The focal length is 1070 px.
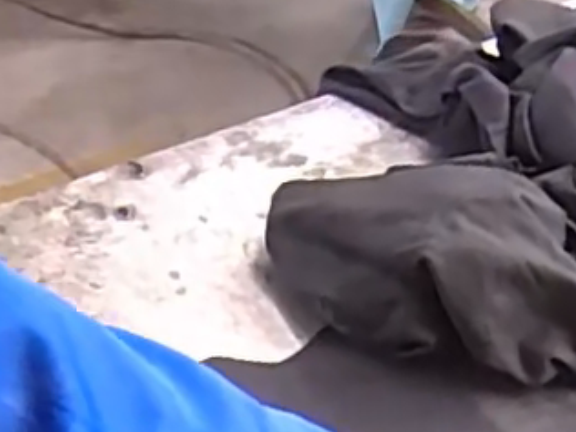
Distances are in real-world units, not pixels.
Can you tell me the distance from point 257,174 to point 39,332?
0.977 ft

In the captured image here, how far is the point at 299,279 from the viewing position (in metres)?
0.510

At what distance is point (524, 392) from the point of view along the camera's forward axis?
475 mm

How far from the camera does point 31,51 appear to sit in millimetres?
1853

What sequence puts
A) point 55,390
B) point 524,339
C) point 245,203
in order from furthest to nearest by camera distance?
1. point 245,203
2. point 524,339
3. point 55,390

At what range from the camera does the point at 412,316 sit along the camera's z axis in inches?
18.99

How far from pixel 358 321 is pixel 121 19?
5.280ft

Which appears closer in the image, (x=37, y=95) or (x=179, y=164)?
(x=179, y=164)

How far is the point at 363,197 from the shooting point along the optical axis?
1.727ft

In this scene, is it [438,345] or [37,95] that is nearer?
[438,345]

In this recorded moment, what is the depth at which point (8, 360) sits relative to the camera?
30.1 centimetres

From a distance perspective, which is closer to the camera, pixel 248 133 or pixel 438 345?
pixel 438 345

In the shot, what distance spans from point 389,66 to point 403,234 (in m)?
0.193

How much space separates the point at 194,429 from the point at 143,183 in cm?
27.1

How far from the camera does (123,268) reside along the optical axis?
530 mm

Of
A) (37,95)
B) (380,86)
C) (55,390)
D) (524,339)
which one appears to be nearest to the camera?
(55,390)

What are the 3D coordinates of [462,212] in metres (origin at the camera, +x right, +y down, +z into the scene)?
(0.082, -0.002, 0.499)

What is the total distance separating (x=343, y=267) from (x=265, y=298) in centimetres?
4.2

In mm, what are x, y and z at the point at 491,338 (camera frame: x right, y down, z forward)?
(91, 55, 474)

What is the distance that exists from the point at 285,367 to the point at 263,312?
1.24 inches

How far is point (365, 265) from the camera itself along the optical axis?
49.7cm

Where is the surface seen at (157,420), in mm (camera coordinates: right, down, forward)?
(-40, 62, 324)

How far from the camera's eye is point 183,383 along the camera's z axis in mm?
343
